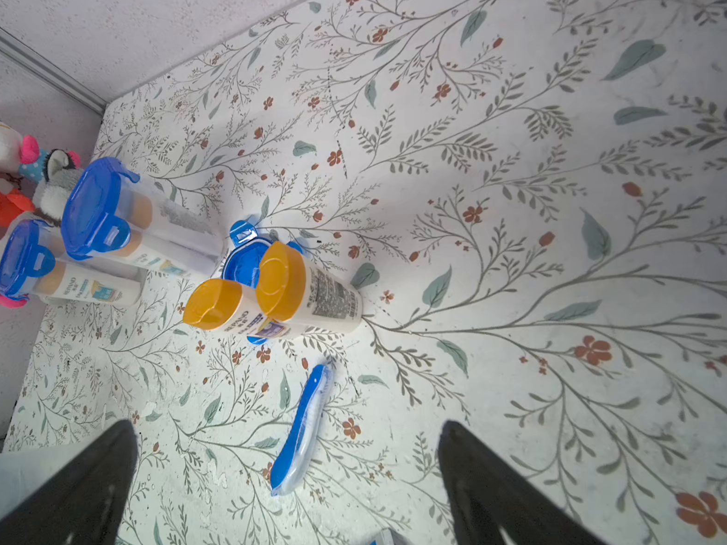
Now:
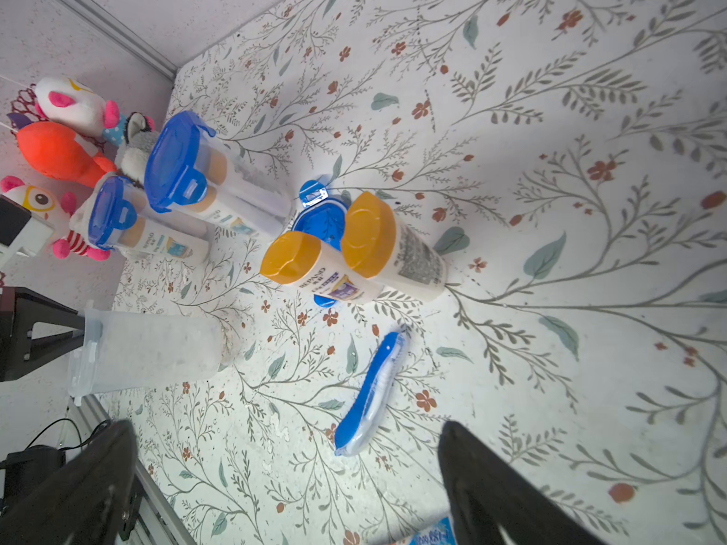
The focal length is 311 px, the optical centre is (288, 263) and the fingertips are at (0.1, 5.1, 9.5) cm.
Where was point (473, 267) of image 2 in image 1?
[384, 299]
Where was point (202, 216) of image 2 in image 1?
[127, 260]
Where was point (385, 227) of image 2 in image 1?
[295, 274]
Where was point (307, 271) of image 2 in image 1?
[229, 316]
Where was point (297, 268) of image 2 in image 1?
[218, 314]
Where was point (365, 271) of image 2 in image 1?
[279, 315]
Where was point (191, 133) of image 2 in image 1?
[111, 179]
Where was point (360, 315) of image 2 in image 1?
[291, 349]
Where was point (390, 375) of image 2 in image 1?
[318, 407]
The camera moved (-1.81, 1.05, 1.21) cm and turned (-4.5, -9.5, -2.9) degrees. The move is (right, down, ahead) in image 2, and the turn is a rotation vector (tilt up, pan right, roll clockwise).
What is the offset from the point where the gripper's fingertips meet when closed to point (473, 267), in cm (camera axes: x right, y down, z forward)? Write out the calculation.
Match in image 1: (384, 299)
Lens distortion: small
Without the rotation = (384, 299) rotated by (4.5, 9.5, 2.9) degrees = (442, 282)
Shift in x = 442 - 473 = -31 px
Pixels from centre = 442 - 288 = 154 px
Depth = (focal length * move right - pixels from centre * move ahead) / shift = (311 * (-1.81) - 154 * 1.21) / (-31) = (-562.91 - 186.34) / (-31) = -749.25 / (-31) = 24.2 cm
Right of the camera = (x - centre x) * depth / focal length = (473 - 288) * 24.2 / 311 = 14.4 cm
Down from the camera = (y - centre y) * depth / focal length = (267 - 263) * 24.2 / 311 = 0.3 cm
From the fingertips = (right, down, depth) - fingertips = (14.4, 0.3, 24.2) - (0.1, 5.1, 9.5) = (14.3, -4.8, 14.7) cm
If I closed now, would that point be between the fingertips? no
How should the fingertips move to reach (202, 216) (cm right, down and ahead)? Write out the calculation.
Match in image 1: (127, 260)
Lens distortion: small, but non-square pixels can throw off triangulation
Estimated depth ≈ 31.5 cm
Right of the camera ≈ -8.7 cm
Down from the camera ≈ -4.5 cm
From the fingertips = (right, down, depth) - fingertips = (-8.7, -4.5, 31.5) - (0.1, 5.1, 9.5) = (-8.8, -9.6, 22.0) cm
If I closed now, would that point be between the fingertips? no
